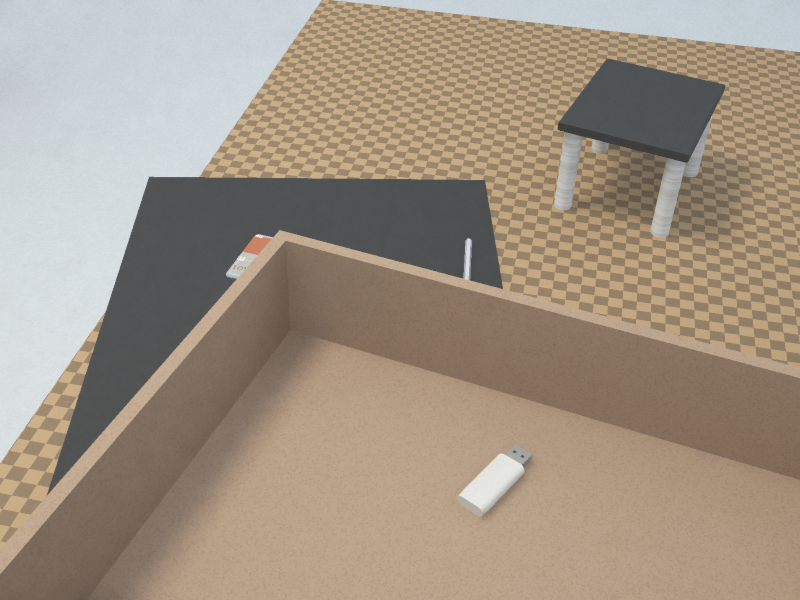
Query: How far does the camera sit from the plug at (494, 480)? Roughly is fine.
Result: roughly 55 cm
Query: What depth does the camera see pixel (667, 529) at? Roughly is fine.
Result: roughly 53 cm
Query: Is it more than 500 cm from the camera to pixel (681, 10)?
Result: no
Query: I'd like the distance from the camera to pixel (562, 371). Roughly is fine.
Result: roughly 58 cm
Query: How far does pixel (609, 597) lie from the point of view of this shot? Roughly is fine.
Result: roughly 50 cm
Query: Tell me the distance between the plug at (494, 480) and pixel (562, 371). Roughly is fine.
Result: roughly 8 cm
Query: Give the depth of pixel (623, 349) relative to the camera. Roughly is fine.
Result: roughly 55 cm
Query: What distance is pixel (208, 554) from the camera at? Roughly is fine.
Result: roughly 51 cm
